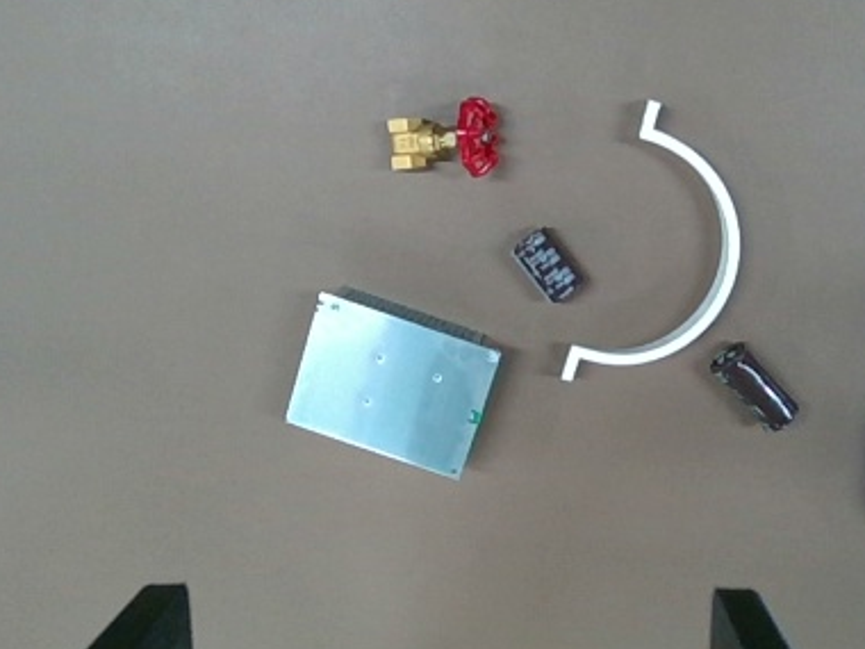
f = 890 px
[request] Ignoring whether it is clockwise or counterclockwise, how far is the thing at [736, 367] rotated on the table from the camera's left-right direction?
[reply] 43 degrees
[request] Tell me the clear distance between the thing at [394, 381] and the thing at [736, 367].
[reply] 14.5 centimeters
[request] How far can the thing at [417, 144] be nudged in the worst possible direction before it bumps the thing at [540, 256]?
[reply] 7.5 centimeters
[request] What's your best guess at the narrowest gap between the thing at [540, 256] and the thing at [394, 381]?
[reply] 5.0 centimeters
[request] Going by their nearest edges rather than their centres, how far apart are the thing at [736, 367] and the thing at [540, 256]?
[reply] 10.7 centimeters
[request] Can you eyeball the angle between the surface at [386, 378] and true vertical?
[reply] 90 degrees
